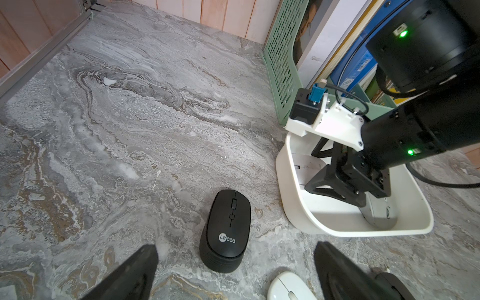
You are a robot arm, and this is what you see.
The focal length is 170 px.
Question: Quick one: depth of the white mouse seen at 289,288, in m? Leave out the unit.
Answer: 0.204

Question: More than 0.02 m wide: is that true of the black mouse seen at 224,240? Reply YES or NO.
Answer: YES.

